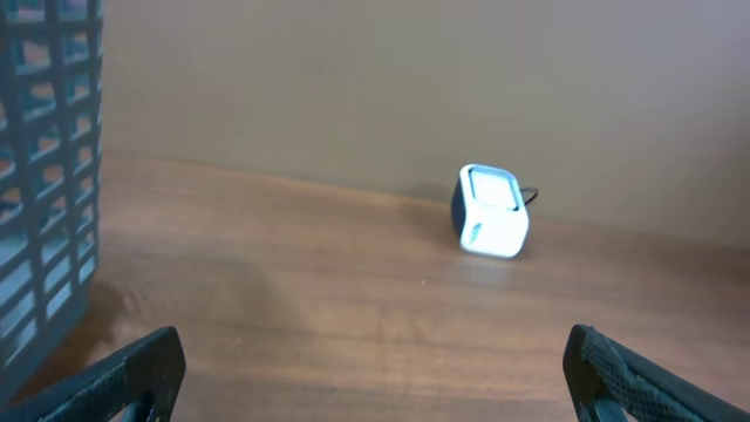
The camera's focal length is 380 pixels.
How far is the basket at pixel (50, 28) beyond where the jaws currently end, along the gripper axis?
Along the gripper's pointing direction, the basket at pixel (50, 28) lies ahead of the fingertips by 6.0 inches.
In tool terms, how much left/right and up/down until the tool tip points at the basket at pixel (50, 28)?
Before approaching the basket at pixel (50, 28), the arm must first move 6.8 inches to the left and 2.8 inches up.
